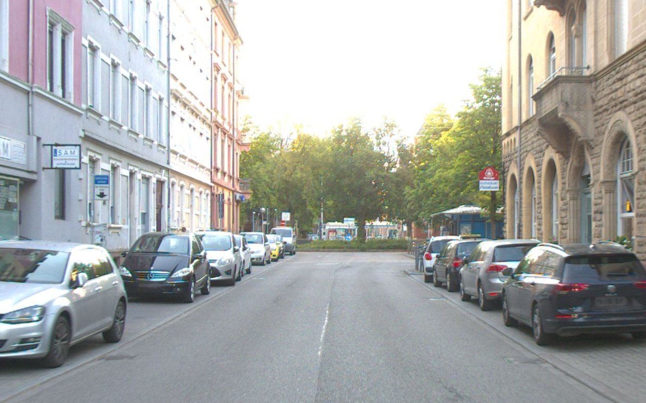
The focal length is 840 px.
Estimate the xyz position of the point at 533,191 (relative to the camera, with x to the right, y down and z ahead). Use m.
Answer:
(7.76, -0.35, 30.66)

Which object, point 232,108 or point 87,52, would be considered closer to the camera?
point 87,52

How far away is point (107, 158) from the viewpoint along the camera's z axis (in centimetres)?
3017

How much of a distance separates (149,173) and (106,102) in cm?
674

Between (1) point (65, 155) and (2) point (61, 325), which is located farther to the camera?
(1) point (65, 155)

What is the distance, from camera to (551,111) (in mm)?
23120

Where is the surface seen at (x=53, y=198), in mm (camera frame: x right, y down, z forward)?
(-7503, -58, 24329)

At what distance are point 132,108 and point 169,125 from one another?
6.27 meters

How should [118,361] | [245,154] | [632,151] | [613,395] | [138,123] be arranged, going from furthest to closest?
[245,154] > [138,123] > [632,151] > [118,361] > [613,395]

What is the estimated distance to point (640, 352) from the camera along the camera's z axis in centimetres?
1104

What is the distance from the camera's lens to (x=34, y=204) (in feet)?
77.2

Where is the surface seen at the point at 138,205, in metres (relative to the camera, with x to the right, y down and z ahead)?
(-7.37, 0.17, 34.70)

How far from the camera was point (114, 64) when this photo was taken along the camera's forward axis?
103ft

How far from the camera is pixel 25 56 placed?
75.2 feet

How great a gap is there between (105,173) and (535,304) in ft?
67.3

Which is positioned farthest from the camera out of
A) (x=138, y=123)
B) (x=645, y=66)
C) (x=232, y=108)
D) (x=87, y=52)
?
(x=232, y=108)

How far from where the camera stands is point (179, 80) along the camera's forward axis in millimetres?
42841

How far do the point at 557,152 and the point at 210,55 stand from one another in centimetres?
3343

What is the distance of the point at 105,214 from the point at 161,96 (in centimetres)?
1038

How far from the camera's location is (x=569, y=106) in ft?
71.8

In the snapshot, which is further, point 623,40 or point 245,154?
point 245,154

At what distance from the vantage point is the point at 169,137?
40.8m

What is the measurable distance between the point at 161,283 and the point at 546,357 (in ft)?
34.8
